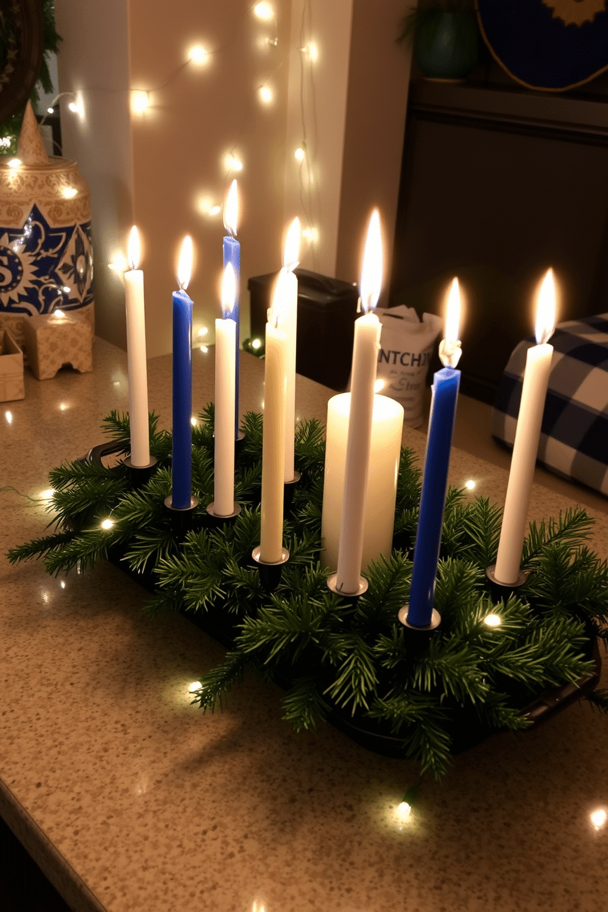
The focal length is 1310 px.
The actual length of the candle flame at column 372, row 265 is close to 3 in.
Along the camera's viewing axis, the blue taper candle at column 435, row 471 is 32 in out.
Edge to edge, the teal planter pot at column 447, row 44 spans 5 in.
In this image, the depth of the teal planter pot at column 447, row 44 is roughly 104 in.
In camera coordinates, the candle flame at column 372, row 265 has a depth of 34 in.
